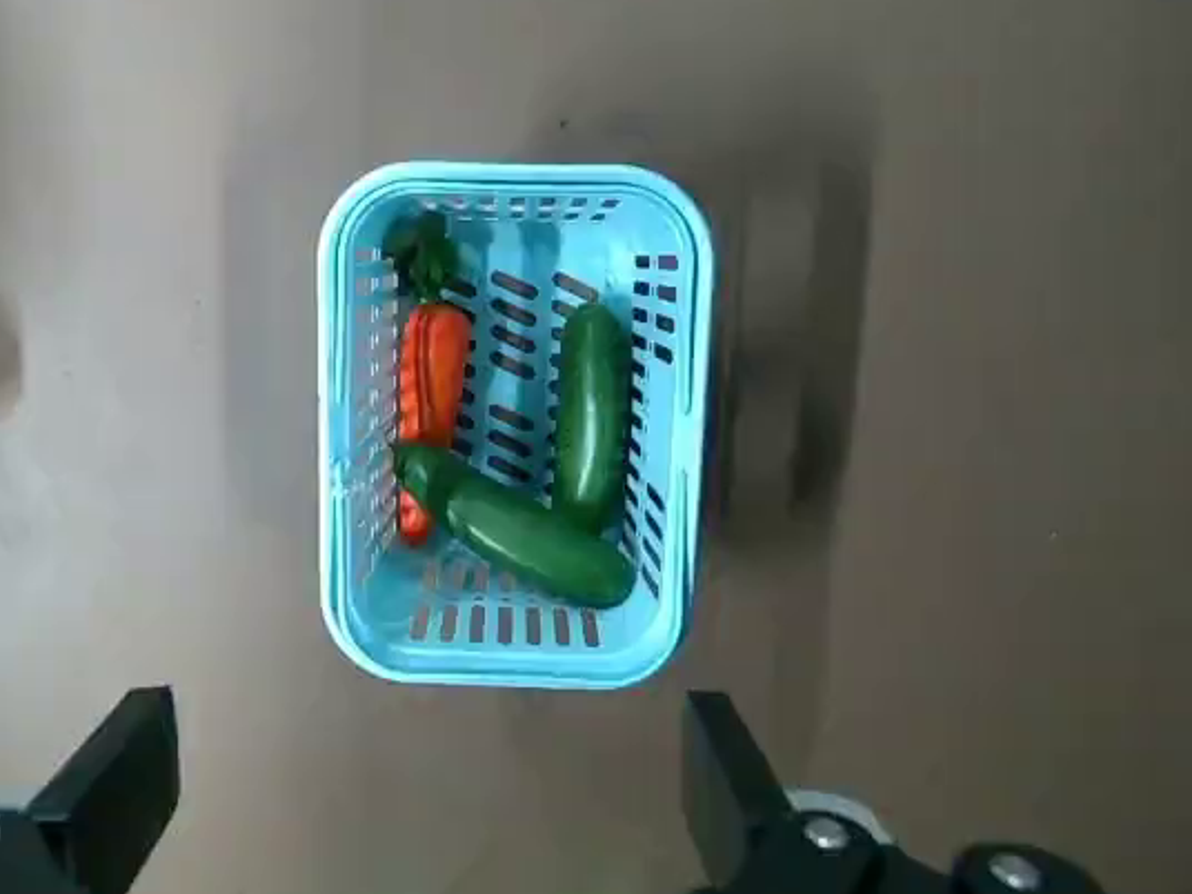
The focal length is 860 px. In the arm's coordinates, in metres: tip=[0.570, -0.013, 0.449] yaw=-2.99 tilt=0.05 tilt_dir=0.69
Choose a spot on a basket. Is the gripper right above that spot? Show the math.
Basket: at (352, 597)
Where the gripper would land: (500, 386)
Gap right in the picture ≈ -0.077 m
Gap up in the picture ≈ -0.100 m
Picture right, in the arm's axes = (cos(yaw), sin(yaw)) = (cos(-2.99), sin(-2.99)) = (-0.989, -0.151)
Picture up, in the arm's axes = (-sin(yaw), cos(yaw)) = (0.151, -0.989)
Move = gap right × picture right + gap up × picture up = -0.077 × (-0.989, -0.151) + (-0.100) × (0.151, -0.989) = (0.061, 0.111) m
New position = tip + move = (0.570, -0.013) + (0.061, 0.111) = (0.631, 0.098) m
Length of the move = √(0.061² + 0.111²) = 0.127 m
Lined up (within 0.02 m)? 0.127 ≥ 0.02, so no
